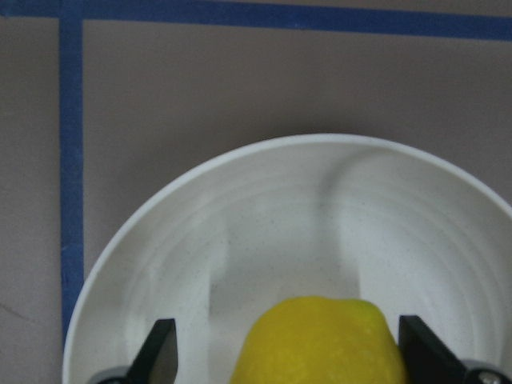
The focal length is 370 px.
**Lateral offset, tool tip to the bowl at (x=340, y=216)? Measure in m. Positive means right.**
+0.024

